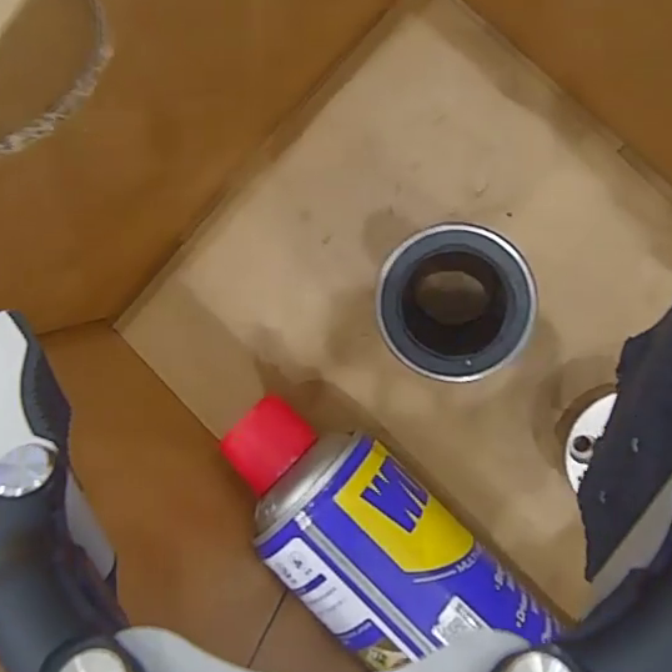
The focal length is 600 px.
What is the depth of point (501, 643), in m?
0.061
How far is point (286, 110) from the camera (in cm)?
25.5
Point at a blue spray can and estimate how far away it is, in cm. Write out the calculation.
Position in the image: (364, 538)
Edges: (312, 613), (430, 494)
Apparent span = sqrt((430 - 312)^2 + (613 - 494)^2) = 168 px
Physical span: about 6.1 cm
Depth = focal length * physical span / apparent span = 600 * 6.1 / 168 = 21.8 cm
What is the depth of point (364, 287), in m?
0.266
